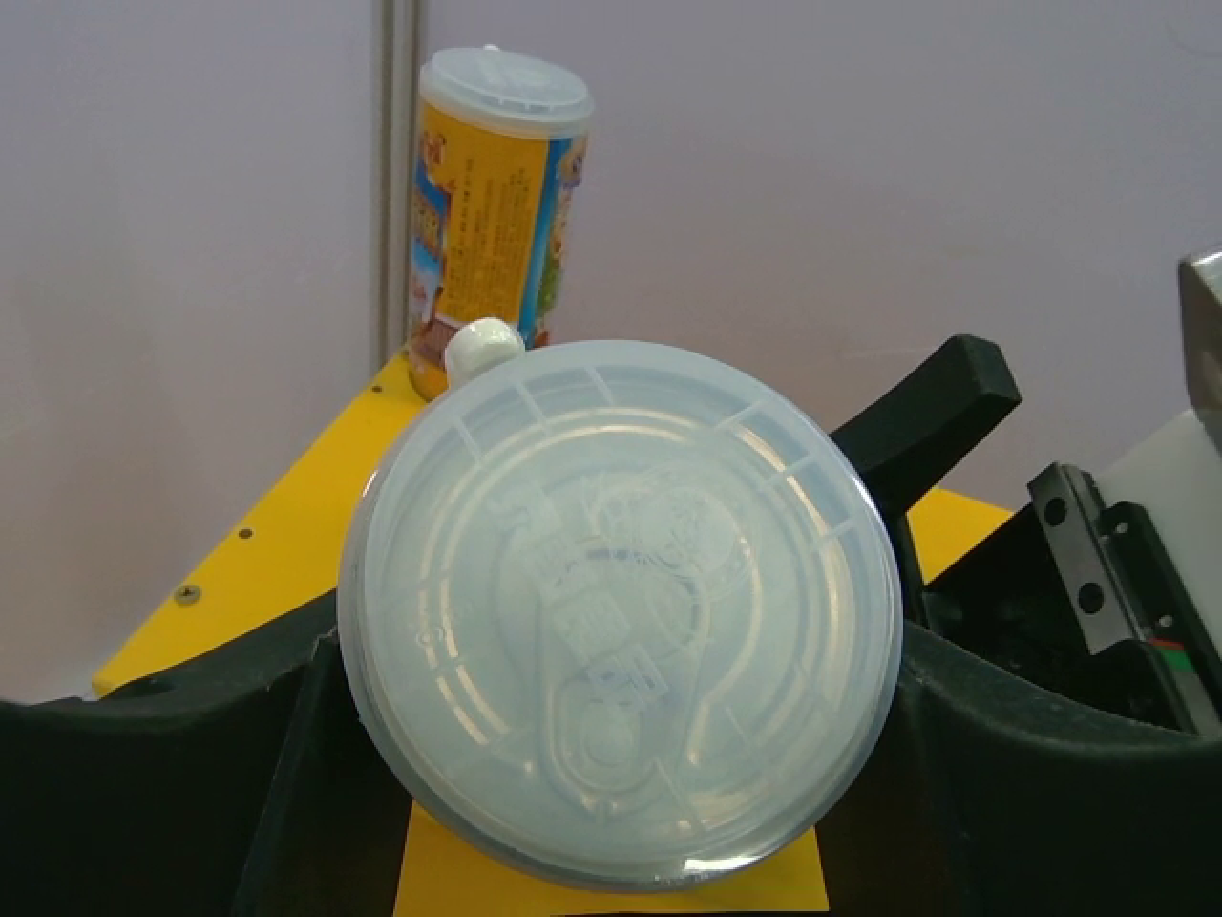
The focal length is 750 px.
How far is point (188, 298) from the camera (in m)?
0.509
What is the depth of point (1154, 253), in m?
0.478
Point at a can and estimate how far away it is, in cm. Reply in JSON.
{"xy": [503, 125], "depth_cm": 26.6}
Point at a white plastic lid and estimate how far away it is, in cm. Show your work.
Location: (621, 583)
Edge pixels: (358, 514), (882, 716)
Span in pixels = sqrt((882 - 358)^2 + (716 - 514)^2) = 562 px
Real span: about 6.5 cm
Depth = focal length * real span / span in pixels = 750 * 6.5 / 562 = 8.7 cm
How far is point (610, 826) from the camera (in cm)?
7.8
